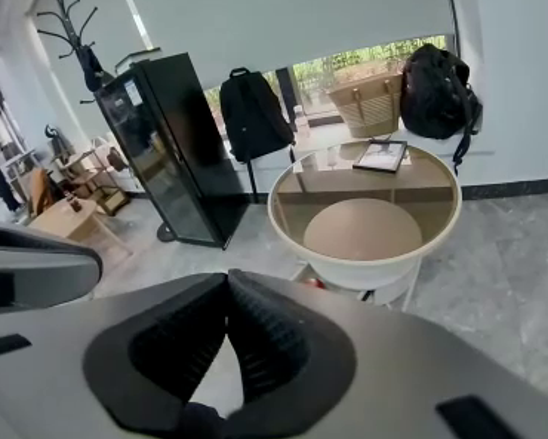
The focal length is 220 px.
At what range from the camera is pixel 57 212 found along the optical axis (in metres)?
1.308

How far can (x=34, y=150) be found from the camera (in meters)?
2.434

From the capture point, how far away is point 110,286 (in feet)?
4.380

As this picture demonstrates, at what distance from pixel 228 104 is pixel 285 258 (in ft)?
3.016

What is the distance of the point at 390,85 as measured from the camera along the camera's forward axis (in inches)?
35.59

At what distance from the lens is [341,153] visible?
3.123 ft

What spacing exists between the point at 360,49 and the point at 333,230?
0.961 metres

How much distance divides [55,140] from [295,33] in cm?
325.5

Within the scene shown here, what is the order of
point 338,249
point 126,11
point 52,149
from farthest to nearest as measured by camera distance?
point 52,149 → point 126,11 → point 338,249

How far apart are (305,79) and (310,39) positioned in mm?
285

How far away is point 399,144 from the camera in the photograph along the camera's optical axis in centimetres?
85.6

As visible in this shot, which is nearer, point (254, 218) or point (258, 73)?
point (258, 73)

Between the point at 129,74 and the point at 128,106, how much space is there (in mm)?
169

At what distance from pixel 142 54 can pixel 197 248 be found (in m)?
1.207

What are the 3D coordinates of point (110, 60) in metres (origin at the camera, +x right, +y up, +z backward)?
(-1.379, 1.319, -1.264)

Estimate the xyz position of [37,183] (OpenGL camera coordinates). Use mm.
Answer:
(-2423, 226, -1542)

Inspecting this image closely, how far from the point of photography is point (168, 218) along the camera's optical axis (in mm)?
1370

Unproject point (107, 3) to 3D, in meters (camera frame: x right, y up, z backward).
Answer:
(-1.244, 1.625, -0.902)

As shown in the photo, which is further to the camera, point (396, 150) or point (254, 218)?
point (254, 218)

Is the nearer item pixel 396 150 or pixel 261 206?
pixel 396 150

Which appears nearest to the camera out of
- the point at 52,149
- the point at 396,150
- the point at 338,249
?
the point at 338,249

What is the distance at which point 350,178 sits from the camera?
82.1 centimetres

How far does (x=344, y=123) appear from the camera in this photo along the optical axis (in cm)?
130.6
